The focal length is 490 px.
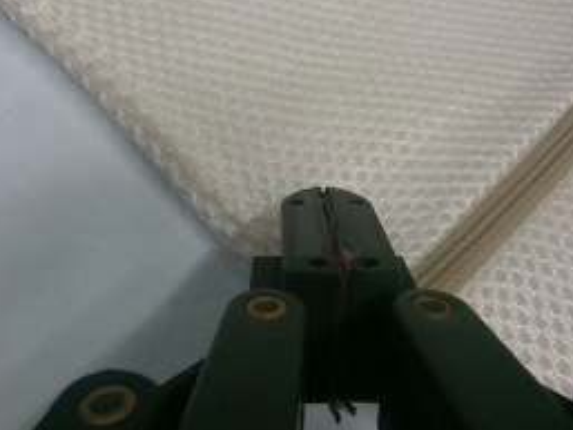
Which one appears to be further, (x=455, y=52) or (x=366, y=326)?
(x=455, y=52)

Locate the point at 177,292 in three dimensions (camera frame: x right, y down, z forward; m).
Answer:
(-0.024, 0.017, 0.106)

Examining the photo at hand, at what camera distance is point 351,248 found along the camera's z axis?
0.08m

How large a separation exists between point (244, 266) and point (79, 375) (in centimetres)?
4.1

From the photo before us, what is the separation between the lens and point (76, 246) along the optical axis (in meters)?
0.11

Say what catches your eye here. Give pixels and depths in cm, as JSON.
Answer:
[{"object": "zipper", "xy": [571, 130], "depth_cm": 13.6}]

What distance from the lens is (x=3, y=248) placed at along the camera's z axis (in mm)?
103

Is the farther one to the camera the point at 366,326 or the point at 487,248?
the point at 487,248

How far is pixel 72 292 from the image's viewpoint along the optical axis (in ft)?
0.34

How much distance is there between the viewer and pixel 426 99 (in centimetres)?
13.1

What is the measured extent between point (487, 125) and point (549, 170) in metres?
0.02

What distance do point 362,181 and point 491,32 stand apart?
0.07 metres

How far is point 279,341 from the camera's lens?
0.204ft

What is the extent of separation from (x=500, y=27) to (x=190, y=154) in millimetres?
104

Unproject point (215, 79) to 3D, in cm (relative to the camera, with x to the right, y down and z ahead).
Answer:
(-1.8, -3.4, 12.2)

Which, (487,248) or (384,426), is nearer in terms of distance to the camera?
(384,426)

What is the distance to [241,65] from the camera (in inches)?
4.92

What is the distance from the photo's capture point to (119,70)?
118 mm
